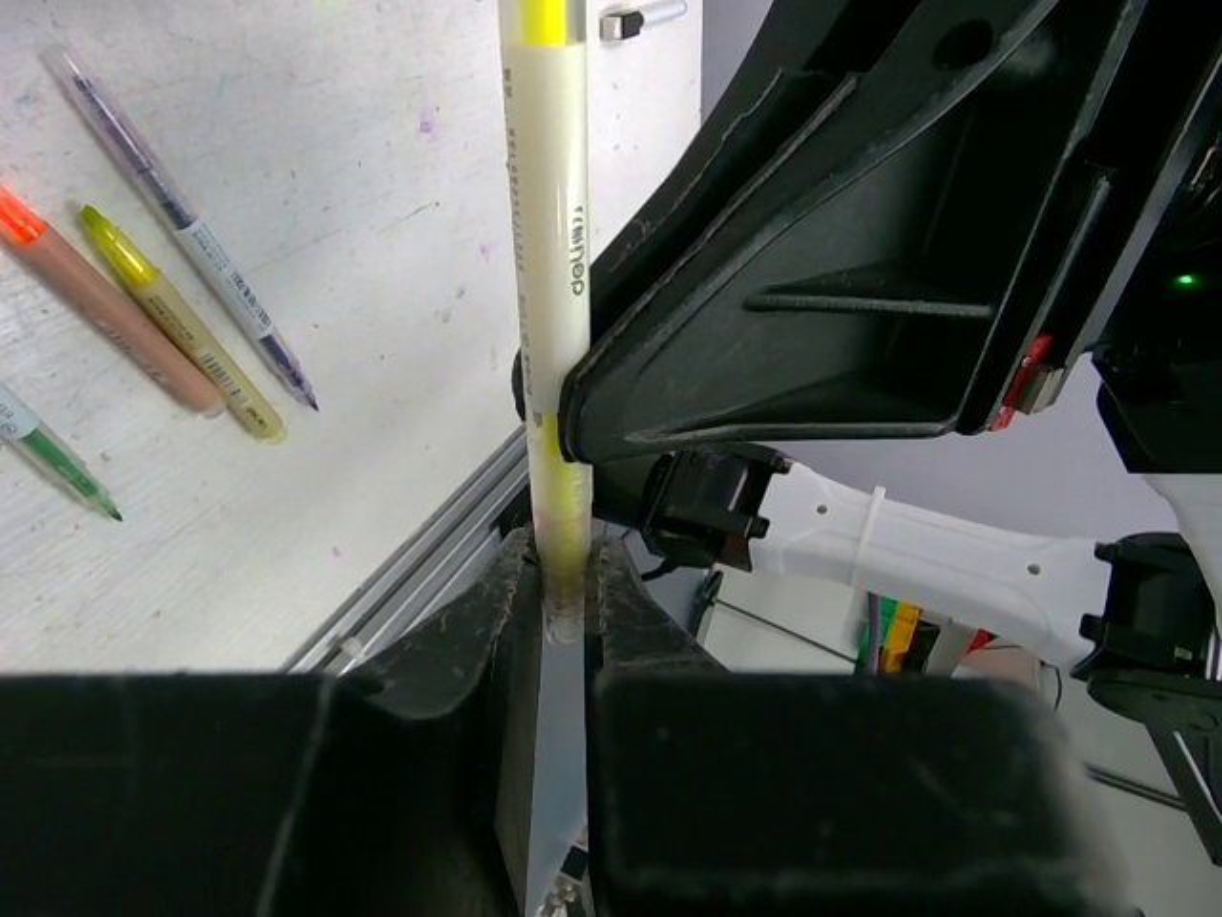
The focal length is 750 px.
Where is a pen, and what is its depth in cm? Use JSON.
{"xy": [121, 138], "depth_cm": 21.8}
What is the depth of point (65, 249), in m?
0.21
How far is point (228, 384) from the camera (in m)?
0.27
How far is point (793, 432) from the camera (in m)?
0.13
